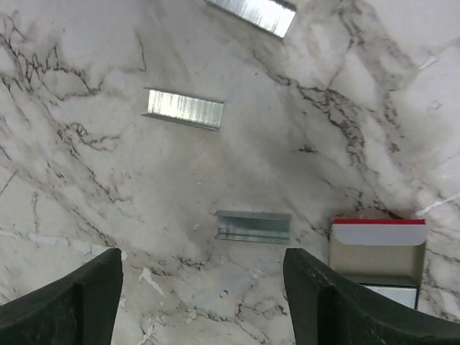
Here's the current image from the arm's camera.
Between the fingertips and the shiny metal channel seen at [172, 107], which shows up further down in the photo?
The fingertips.
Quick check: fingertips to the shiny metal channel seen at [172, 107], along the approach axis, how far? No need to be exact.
Approx. 6 cm.
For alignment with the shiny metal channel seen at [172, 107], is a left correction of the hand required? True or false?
True
